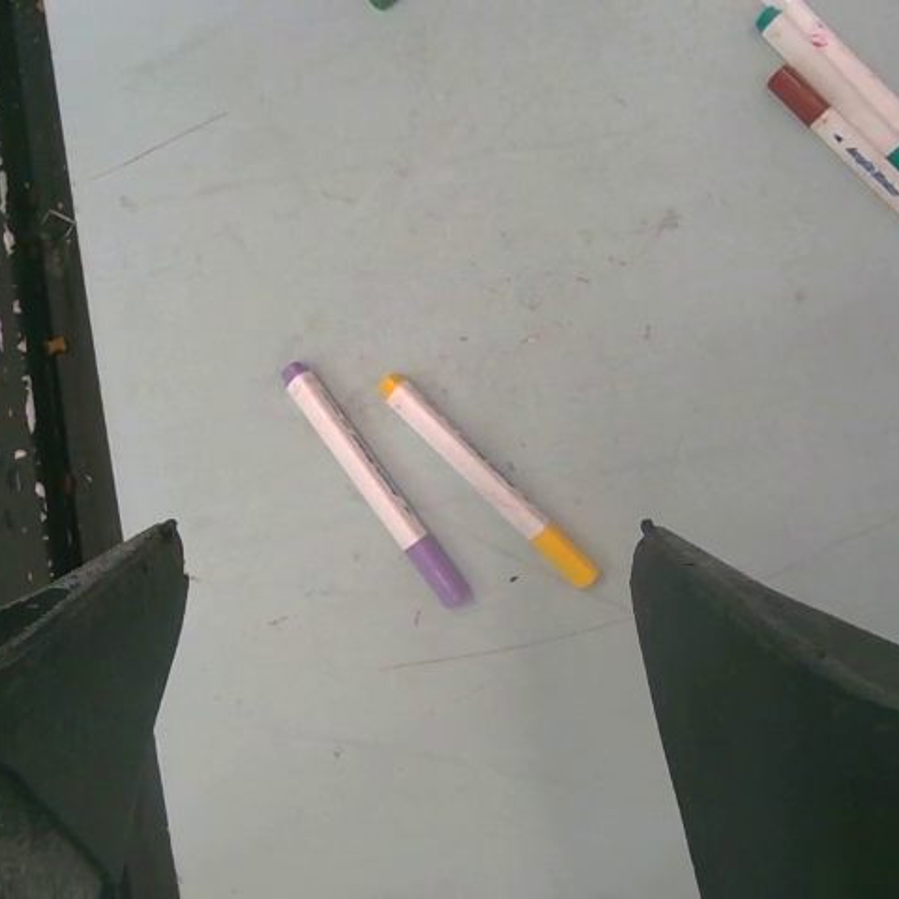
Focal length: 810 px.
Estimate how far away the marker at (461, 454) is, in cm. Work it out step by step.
Real size ≈ 12.2 cm
Edges: (384, 379), (590, 581)
Size in the image = √((590 − 384)² + (581 − 379)²) = 289 px
Depth = focal length × real size / size in the image = 810 × 12.2 / 289 = 34.2 cm
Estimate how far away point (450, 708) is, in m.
0.336
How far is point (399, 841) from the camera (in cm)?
32.6
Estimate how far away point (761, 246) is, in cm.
37.9
